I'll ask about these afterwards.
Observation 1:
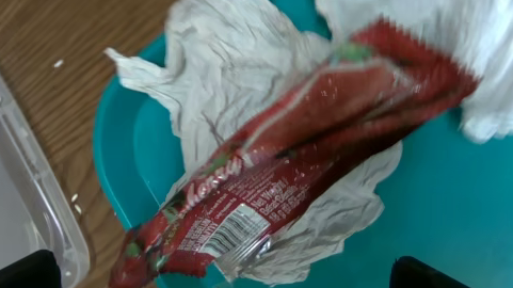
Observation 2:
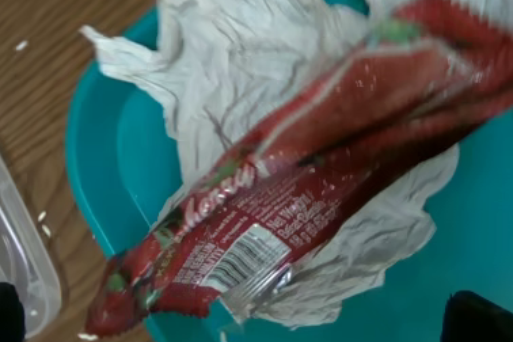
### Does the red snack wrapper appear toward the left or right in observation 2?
Right

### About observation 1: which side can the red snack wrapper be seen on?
Right

